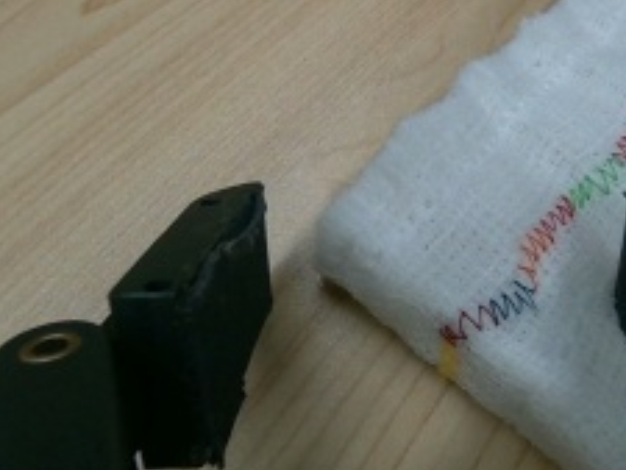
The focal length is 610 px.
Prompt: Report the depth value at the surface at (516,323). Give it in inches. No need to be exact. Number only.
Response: 3

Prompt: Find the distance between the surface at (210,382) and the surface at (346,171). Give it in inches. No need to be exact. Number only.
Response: 2

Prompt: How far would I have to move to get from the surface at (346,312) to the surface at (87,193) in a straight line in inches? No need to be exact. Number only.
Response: 2

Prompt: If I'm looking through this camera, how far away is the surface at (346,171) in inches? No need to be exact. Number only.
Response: 5

